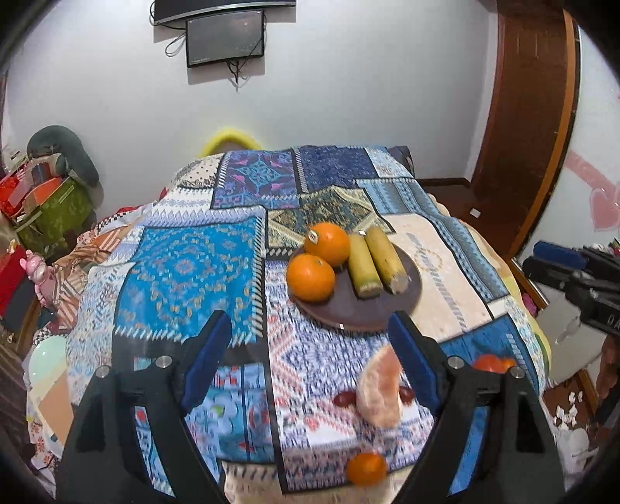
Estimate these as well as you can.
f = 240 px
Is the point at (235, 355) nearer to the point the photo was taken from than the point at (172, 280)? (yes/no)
yes
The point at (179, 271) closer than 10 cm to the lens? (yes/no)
no
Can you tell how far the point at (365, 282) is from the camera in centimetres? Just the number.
30.1
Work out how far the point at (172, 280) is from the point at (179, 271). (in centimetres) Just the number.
2.2
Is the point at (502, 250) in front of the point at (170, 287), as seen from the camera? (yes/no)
no
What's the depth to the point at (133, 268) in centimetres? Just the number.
29.7
